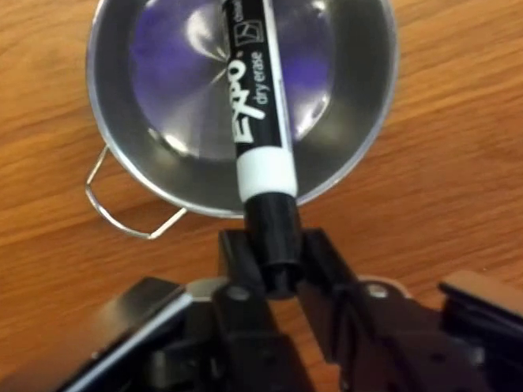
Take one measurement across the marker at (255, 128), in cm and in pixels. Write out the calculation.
Physical span ≈ 1.7 cm
Edge pixels: (232, 131), (289, 125)
Span in the image = sqrt((289 - 232)^2 + (131 - 125)^2) = 57 px
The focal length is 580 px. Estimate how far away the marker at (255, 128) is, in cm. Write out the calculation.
Distance from the camera = focal length * physical span / span in the image = 580 * 1.7 / 57 = 17.3 cm
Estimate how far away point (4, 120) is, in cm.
26.2
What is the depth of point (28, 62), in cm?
25.4
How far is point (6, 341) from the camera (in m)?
0.288
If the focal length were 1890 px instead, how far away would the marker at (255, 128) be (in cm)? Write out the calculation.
Distance from the camera = focal length * physical span / span in the image = 1890 * 1.7 / 57 = 56.4 cm
